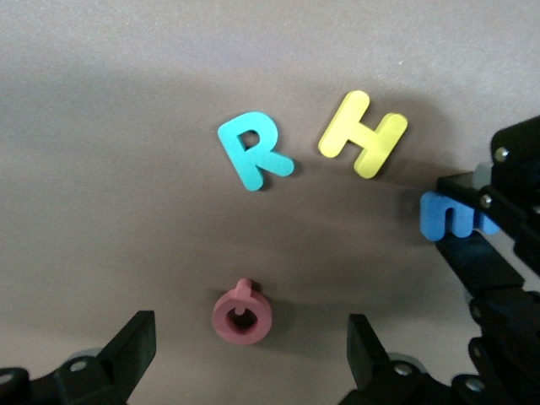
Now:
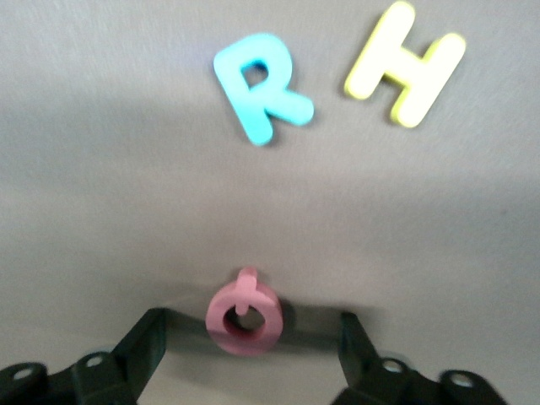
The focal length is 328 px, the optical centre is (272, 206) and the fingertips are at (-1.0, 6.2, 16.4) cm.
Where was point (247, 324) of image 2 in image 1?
[244, 321]
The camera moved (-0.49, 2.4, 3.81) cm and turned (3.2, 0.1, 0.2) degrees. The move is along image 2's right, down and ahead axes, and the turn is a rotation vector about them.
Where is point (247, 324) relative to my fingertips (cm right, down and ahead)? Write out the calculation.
In image 1: (244, 321)
Lens distortion: small
Corrected for the turn = (244, 321) rotated by (-3.2, -0.1, -0.2) degrees = (243, 342)
Parallax in y = 342 − 324 = 18 px
Pixels from centre = 342 − 206 = 136 px
Depth = (focal length × move down − pixels from centre × move ahead) / parallax = (328 × 2.4 − 136 × 3.81) / 18 = (787.2 − 518.16) / 18 = 269.04 / 18 = 14.9 cm
Right of the camera = (x − centre x) × depth / focal length = (247 − 272) × 14.9 / 328 = -1.1 cm
Down from the camera = (y − centre y) × depth / focal length = (324 − 206) × 14.9 / 328 = 5.4 cm
Offset = (right, down, depth) − fingertips = (-1.1, 5.4, 14.9) − (-1.0, 6.2, 16.4) = (-0.1, -0.8, -1.5) cm
Is that point where the fingertips would close? yes
